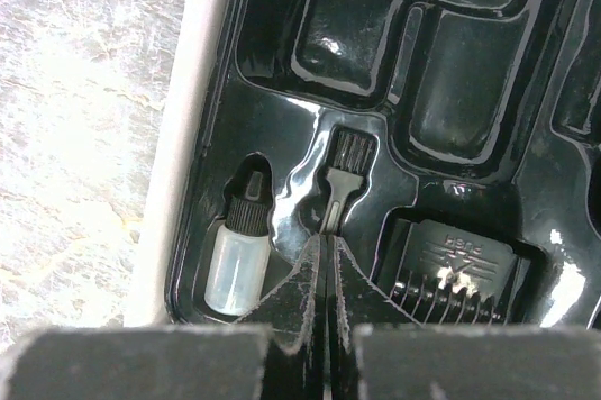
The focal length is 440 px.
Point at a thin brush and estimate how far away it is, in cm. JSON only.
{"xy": [347, 172], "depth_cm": 14.6}
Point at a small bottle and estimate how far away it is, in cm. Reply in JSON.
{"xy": [242, 248], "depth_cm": 15.7}
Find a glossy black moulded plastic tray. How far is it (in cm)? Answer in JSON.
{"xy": [501, 48], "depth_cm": 16.4}
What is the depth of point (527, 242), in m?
0.139
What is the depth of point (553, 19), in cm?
14.5
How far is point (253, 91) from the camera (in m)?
0.148
